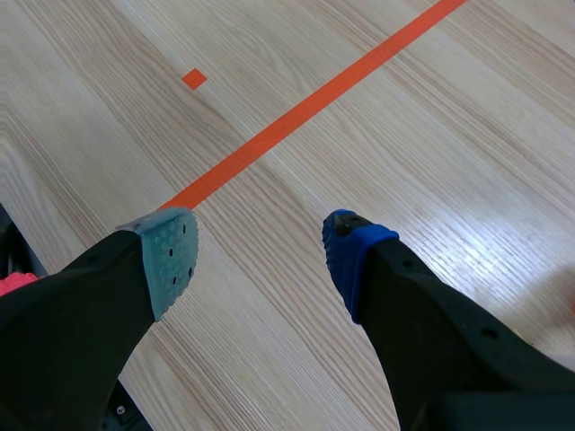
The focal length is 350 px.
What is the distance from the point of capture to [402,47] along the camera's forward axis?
0.37 meters

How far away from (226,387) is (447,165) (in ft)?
0.89

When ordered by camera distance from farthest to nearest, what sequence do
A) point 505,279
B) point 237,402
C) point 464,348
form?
point 505,279
point 237,402
point 464,348

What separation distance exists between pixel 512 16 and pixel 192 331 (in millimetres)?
468

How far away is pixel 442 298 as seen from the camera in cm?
8.1

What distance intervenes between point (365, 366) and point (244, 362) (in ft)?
0.31

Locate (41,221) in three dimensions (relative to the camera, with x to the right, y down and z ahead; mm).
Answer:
(-222, 6, 306)

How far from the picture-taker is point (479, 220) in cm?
31.2

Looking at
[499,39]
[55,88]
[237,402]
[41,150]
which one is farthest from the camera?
[499,39]

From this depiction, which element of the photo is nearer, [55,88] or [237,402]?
[237,402]

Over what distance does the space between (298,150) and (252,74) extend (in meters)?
0.10

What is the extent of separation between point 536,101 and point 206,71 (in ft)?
1.11

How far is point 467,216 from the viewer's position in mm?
313

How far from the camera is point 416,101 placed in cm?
35.1

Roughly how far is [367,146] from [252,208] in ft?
0.41

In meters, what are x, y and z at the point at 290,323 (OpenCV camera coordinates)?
(-0.002, 0.088, 0.282)

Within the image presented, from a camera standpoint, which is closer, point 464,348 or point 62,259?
point 464,348

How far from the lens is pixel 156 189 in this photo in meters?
0.32

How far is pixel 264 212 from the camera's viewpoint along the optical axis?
312 mm

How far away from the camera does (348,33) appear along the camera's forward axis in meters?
0.38

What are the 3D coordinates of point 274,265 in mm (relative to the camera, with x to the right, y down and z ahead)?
(-15, 43, 297)

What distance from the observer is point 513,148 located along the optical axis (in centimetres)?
33.5

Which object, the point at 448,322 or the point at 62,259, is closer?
the point at 448,322
